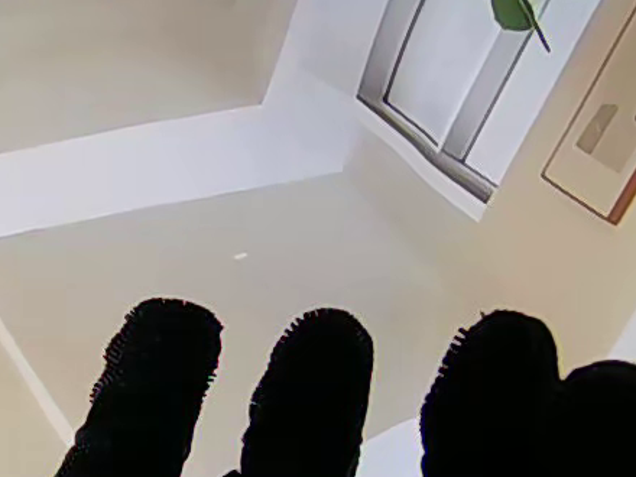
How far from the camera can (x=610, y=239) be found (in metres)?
0.580

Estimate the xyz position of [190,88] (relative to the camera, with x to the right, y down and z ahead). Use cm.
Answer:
(-8.0, -9.0, 49.8)

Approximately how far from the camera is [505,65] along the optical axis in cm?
56.9

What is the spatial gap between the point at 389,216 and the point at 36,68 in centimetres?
24.3

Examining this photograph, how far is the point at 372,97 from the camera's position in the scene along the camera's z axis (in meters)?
0.542

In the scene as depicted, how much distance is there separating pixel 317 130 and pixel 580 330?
23.4cm

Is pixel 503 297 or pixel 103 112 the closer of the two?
pixel 103 112

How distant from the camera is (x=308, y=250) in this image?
1.712ft

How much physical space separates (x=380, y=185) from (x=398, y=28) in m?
0.101

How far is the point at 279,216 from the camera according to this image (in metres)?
0.515

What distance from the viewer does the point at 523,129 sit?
0.574 m

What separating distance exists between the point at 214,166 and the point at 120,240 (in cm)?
7.5

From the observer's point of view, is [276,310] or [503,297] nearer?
[276,310]

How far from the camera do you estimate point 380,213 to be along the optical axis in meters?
0.543

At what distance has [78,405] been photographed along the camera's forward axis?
49.1 cm

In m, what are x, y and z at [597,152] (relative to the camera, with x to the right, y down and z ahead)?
(0.179, -0.053, 0.575)

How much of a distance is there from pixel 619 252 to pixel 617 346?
0.065 metres

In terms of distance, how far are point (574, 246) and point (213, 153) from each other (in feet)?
0.843

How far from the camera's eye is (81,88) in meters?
0.486

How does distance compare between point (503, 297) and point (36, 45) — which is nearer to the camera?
point (36, 45)

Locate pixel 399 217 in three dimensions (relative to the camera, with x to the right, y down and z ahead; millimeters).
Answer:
(51, -12, 550)
